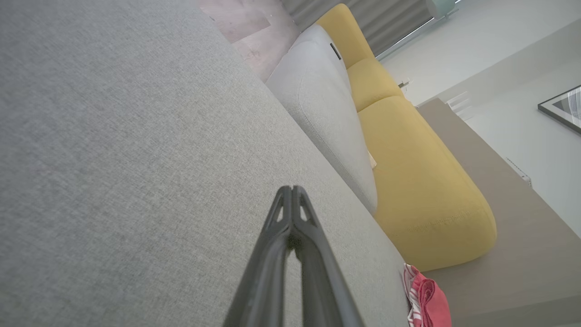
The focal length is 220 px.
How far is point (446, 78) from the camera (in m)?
1.788
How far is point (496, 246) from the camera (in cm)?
82.3
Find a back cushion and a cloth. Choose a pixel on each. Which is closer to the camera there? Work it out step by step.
Back cushion: at (305, 83), depth ≈ 74.2 cm
Cloth: at (428, 314), depth ≈ 42.4 cm
Comparison: 42.4 < 74.2
Closer: cloth
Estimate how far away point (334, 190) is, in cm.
39.7
